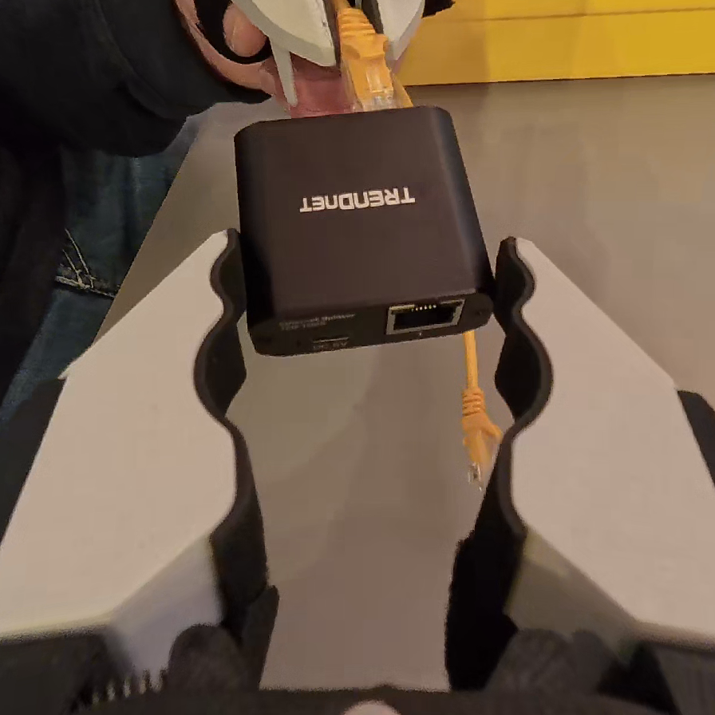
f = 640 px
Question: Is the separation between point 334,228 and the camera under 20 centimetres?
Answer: yep

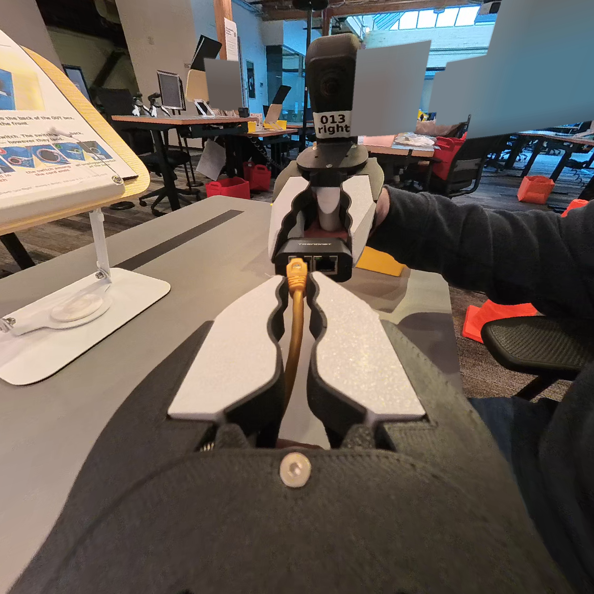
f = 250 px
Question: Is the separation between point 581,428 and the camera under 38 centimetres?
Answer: yep

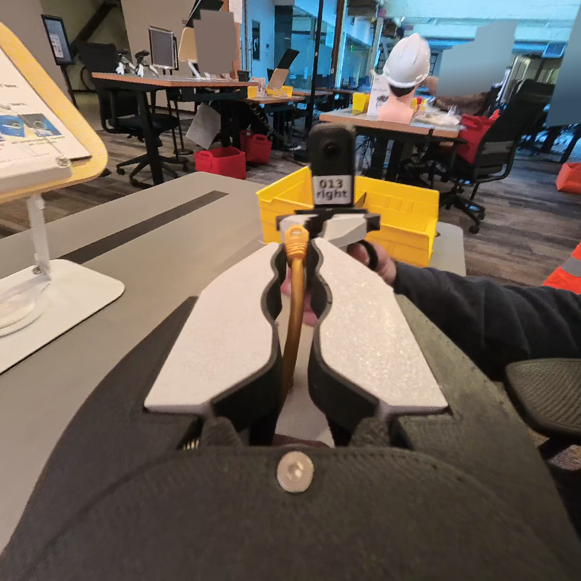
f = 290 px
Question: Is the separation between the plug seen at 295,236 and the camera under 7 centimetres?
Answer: nope

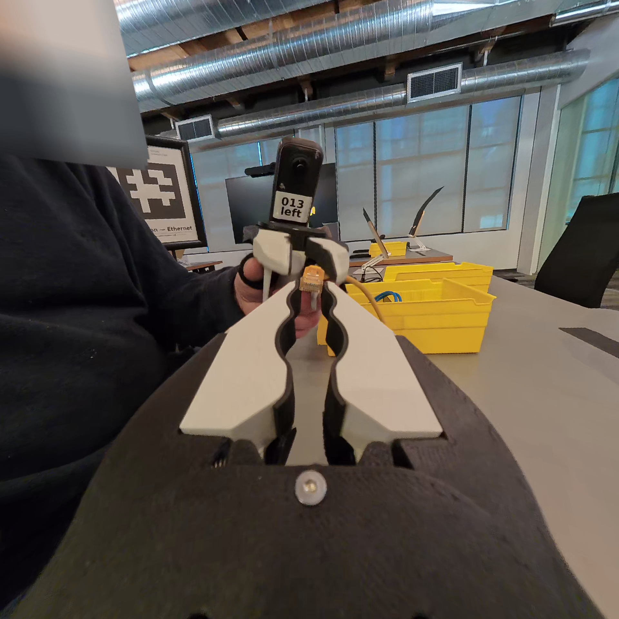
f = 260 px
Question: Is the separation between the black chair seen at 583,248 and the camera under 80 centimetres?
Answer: nope

